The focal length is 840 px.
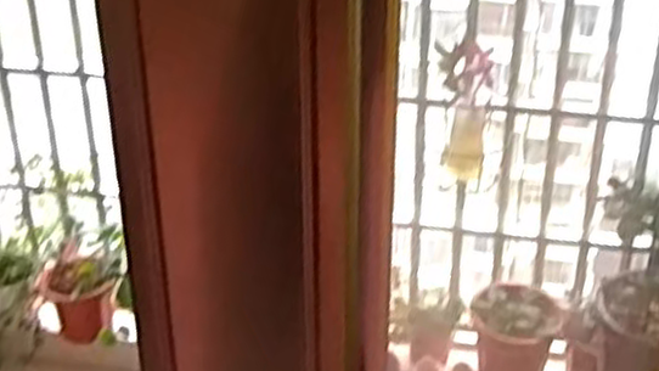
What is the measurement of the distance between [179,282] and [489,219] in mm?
1829

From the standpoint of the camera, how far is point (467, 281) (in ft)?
8.46

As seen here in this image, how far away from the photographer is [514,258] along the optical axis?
6.975 feet

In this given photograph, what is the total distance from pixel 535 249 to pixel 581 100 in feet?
1.38

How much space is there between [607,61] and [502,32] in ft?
0.81

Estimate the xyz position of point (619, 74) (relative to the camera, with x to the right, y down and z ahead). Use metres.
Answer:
(0.652, -0.247, 1.840)

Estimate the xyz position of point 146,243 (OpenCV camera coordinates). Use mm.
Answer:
(-65, 20, 309)

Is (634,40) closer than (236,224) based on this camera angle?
No

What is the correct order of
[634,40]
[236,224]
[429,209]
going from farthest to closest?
[429,209] → [634,40] → [236,224]

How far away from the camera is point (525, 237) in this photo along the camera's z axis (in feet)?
6.86

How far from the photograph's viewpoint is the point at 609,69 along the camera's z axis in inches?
72.41

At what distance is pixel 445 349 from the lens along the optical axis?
212.1 cm

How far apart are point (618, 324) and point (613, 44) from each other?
1.984ft

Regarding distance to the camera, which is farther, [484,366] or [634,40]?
[484,366]

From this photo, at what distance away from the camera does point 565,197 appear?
2.02 metres

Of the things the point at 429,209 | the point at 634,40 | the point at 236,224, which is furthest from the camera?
the point at 429,209

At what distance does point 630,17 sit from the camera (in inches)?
69.76

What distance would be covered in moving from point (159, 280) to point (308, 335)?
5.8cm

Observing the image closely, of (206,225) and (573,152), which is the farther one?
(573,152)

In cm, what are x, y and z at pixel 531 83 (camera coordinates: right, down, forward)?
(46.7, -23.4, 190.1)

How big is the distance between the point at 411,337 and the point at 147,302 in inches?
74.42

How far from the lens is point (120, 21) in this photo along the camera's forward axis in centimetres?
26.7

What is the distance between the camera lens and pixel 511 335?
192.3 cm
